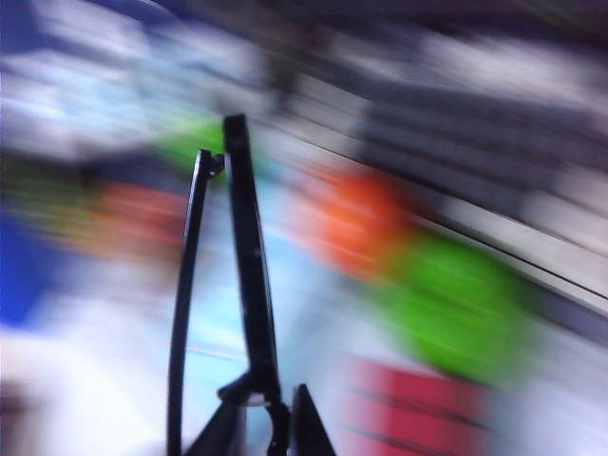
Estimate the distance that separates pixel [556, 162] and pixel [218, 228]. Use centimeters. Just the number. 29.9
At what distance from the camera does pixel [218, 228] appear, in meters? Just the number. 0.435
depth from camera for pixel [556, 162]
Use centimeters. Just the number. 25.8
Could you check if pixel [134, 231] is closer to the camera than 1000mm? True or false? True.
